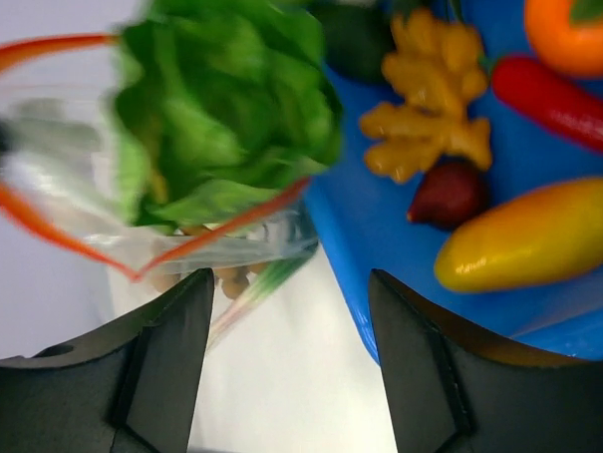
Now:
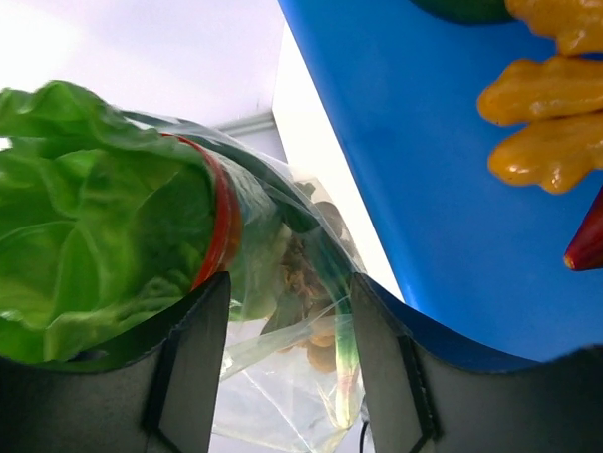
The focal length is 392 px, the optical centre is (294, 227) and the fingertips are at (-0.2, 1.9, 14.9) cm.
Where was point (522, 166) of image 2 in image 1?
[382, 163]
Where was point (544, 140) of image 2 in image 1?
[396, 149]
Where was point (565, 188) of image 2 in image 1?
[404, 179]
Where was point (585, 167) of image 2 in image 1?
[415, 168]
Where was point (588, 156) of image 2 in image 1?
[417, 162]
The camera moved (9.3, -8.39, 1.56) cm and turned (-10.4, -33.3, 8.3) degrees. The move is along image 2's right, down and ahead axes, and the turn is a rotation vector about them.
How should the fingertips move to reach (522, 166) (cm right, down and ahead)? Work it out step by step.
Match in image 1: (382, 163)
Lens distortion: small
Without the rotation = (382, 163) rotated by (10.4, 33.3, -8.3) degrees = (693, 1)
Parallax in x = 693 - 522 = 171 px
Pixels from centre = 693 - 294 = 399 px
Depth = (focal length · move right - pixels from centre · move ahead) / parallax = (392 · 9.3 - 399 · 1.56) / 171 = (3645.6 - 622.44) / 171 = 3023.16 / 171 = 17.7 cm
Right of the camera ≈ 10.5 cm
Down from the camera ≈ -2.8 cm
Offset = (right, down, depth) - fingertips = (10.5, -2.8, 17.7) - (-0.2, 1.9, 14.9) = (10.7, -4.7, 2.8) cm
Is that point where the fingertips would close? no
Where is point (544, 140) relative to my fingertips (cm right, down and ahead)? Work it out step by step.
Match in image 1: (396, 149)
Lens distortion: small
Without the rotation = (396, 149) rotated by (10.4, 33.3, -8.3) degrees = (722, -30)
Parallax in x = 722 - 544 = 178 px
Pixels from centre = 722 - 294 = 428 px
Depth = (focal length · move right - pixels from centre · move ahead) / parallax = (392 · 9.3 - 428 · 1.56) / 178 = (3645.6 - 667.68) / 178 = 2977.92 / 178 = 16.7 cm
Right of the camera ≈ 10.8 cm
Down from the camera ≈ -3.8 cm
Offset = (right, down, depth) - fingertips = (10.8, -3.8, 16.7) - (-0.2, 1.9, 14.9) = (11.0, -5.7, 1.8) cm
Is that point where the fingertips would close? no
